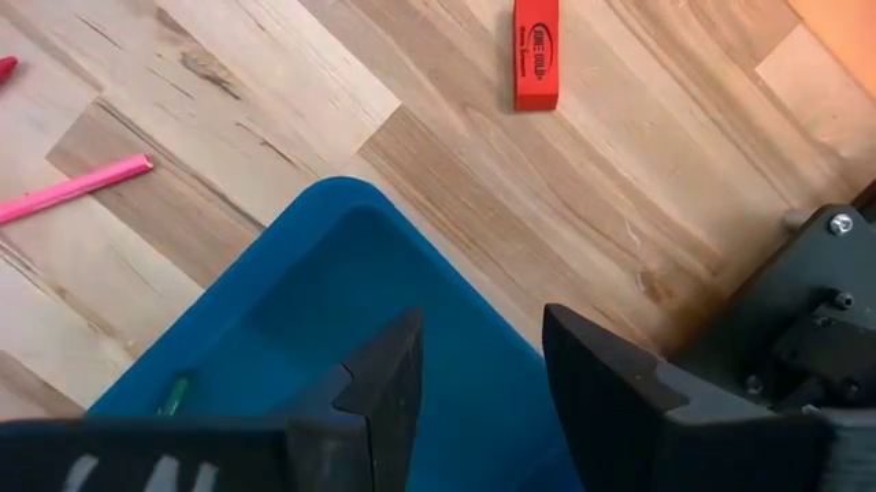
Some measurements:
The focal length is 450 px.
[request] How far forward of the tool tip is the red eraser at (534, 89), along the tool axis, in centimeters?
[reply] ~12.1 centimeters
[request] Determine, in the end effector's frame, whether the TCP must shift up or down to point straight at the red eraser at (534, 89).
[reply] up
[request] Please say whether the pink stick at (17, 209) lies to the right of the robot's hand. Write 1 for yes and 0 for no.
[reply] 0
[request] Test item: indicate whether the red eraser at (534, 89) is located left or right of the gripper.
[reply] right
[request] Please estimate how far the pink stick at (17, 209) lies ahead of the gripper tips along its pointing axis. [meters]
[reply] ~0.099 meters
